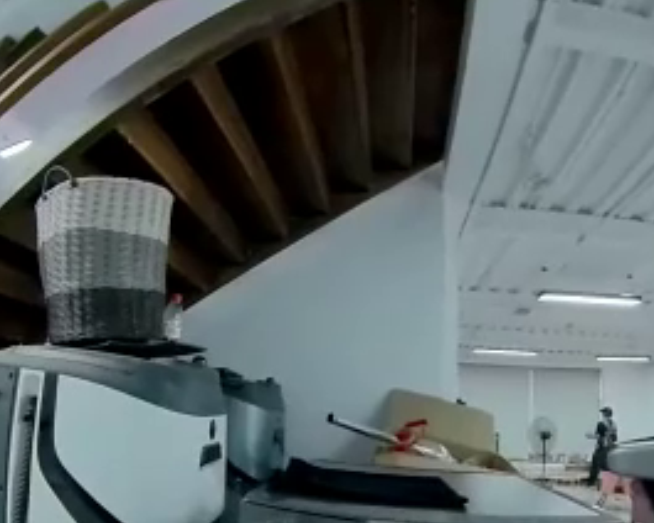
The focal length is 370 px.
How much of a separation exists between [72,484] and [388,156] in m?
2.09

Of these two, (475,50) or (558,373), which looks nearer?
(475,50)

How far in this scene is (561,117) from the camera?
196.5 cm

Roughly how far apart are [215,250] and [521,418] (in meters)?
5.36

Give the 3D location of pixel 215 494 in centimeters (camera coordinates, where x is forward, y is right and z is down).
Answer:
(84.0, -30.3, 61.2)

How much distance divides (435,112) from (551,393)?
17.097 ft

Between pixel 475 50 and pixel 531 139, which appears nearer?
pixel 475 50

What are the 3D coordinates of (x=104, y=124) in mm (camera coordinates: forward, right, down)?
(1040, -659, -440)

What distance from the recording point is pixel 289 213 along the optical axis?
7.174 ft

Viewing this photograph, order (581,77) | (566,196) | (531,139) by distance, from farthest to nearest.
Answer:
(566,196) → (531,139) → (581,77)

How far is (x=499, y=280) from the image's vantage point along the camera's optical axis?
418.1cm

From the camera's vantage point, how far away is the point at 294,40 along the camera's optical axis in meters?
1.31

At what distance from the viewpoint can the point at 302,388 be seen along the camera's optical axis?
1945 millimetres

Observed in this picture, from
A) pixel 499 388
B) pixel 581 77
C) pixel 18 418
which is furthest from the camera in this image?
pixel 499 388

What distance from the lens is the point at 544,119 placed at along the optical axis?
2.01m

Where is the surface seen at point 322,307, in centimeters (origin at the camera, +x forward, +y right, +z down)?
(209.6, -2.8, 25.5)

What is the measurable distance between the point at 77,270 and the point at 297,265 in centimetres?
140.6

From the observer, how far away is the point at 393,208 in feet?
7.46

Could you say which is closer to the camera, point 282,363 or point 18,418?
point 18,418

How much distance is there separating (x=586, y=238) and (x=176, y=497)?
3.47m

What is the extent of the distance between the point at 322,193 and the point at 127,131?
1.09 meters

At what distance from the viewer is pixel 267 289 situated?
2.15m

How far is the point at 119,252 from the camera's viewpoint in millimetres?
901
